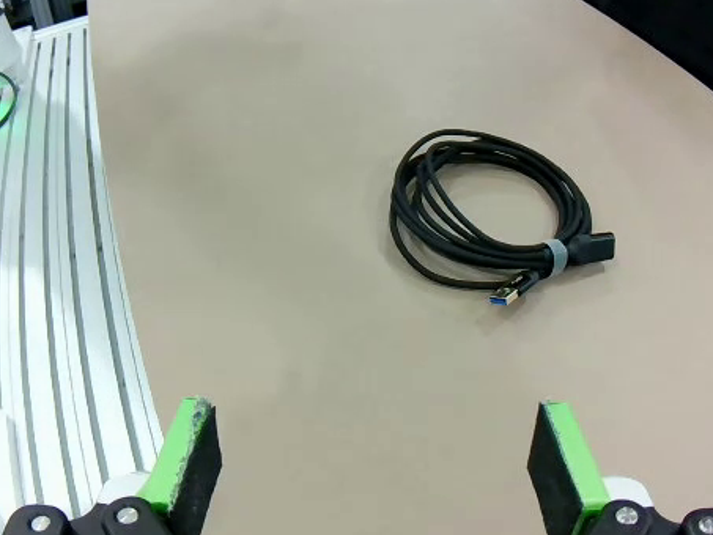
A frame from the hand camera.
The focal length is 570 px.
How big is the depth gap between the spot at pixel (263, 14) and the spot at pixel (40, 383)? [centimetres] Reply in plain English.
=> Taking the spot at pixel (40, 383) as the reference, the spot at pixel (263, 14) is farther away by 13.7 cm.
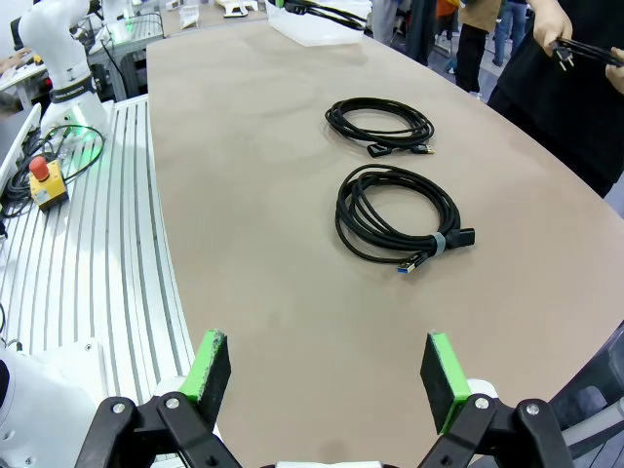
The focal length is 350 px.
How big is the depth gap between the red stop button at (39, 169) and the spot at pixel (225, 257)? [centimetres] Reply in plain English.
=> Taking the spot at pixel (225, 257) as the reference, the red stop button at (39, 169) is farther away by 20.4 cm.
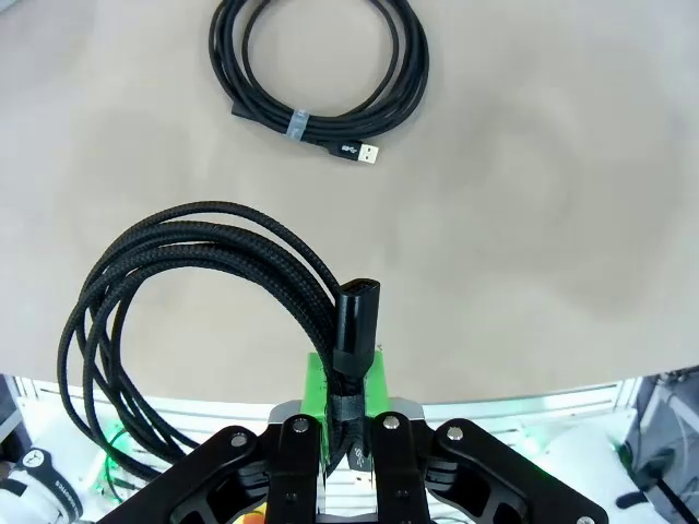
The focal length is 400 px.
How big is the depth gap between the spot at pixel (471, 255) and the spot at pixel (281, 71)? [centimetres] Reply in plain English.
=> Taking the spot at pixel (281, 71) as the reference, the spot at pixel (471, 255) is farther away by 4.0 cm.
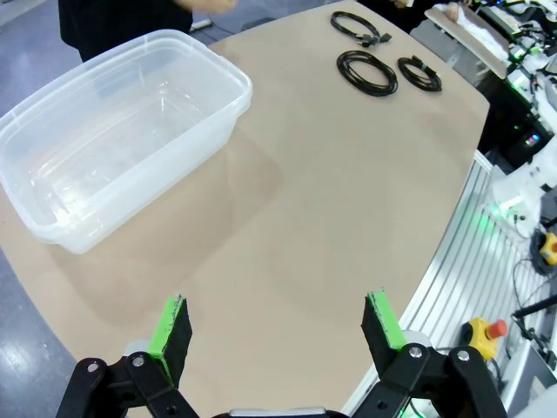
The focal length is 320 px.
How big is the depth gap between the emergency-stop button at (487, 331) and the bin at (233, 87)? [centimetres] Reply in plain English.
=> Taking the bin at (233, 87) as the reference, the emergency-stop button at (487, 331) is farther away by 12.4 cm.
